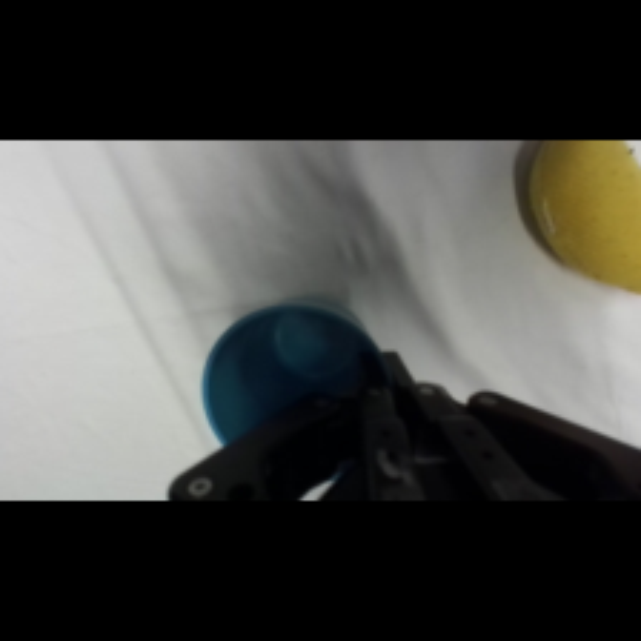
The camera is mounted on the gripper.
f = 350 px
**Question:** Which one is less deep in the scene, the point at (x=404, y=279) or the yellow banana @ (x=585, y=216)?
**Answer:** The yellow banana @ (x=585, y=216).

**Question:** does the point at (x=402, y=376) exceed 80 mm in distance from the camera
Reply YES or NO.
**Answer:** YES.

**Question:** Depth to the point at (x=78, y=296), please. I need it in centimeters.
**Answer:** 22.7 cm.

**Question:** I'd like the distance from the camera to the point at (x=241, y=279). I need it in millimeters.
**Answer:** 223 mm.

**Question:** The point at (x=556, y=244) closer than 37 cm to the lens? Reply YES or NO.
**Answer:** YES.

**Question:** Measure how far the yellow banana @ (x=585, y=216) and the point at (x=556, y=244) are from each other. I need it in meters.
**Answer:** 0.020 m.

